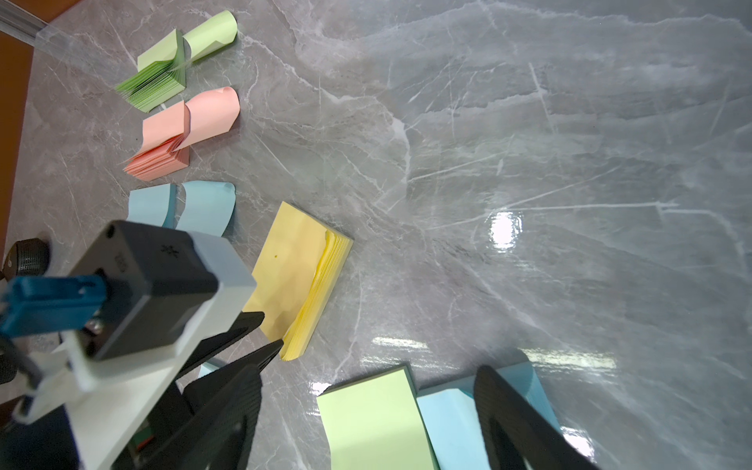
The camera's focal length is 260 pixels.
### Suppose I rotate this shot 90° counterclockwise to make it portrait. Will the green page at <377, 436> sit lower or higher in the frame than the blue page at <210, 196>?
higher

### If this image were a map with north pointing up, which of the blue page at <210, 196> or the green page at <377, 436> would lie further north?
the blue page

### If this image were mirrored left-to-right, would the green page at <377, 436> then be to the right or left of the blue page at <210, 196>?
left

